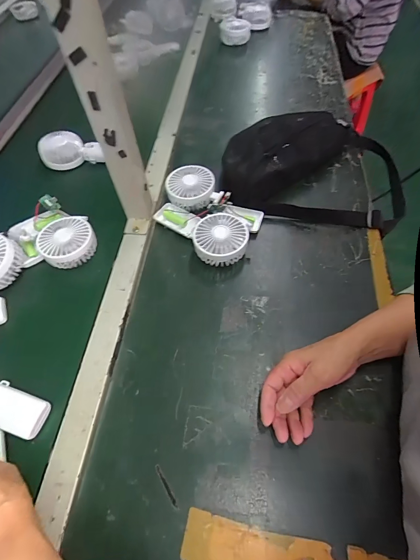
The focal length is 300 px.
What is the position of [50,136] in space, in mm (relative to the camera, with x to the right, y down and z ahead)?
(-332, -299, 621)

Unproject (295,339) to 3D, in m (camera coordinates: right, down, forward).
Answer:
(0.121, 0.084, 0.423)

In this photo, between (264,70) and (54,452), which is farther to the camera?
(264,70)

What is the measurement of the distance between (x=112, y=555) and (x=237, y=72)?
3.246 feet

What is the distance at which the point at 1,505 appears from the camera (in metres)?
0.26

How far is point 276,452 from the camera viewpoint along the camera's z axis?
0.35 meters

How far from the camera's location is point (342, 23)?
40.42 inches

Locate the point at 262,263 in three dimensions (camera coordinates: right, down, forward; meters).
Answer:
(0.088, -0.028, 0.495)

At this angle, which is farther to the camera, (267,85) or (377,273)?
(267,85)

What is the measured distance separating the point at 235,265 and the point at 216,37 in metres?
0.76

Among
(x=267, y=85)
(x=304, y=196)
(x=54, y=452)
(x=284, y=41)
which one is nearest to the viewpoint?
(x=54, y=452)

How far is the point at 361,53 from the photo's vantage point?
111.5cm

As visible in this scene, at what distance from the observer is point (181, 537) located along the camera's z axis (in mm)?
316

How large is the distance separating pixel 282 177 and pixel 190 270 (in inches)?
9.30

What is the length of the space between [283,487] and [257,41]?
109.3 cm

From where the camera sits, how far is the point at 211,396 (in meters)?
0.39

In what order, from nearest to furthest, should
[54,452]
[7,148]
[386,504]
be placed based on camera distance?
[386,504] < [54,452] < [7,148]

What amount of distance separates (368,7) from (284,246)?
3.530 feet

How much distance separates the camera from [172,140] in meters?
0.67

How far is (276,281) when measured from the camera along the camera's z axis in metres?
0.48

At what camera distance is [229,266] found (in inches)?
19.18

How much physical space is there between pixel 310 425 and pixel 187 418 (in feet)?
0.49

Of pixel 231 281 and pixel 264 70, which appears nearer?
pixel 231 281
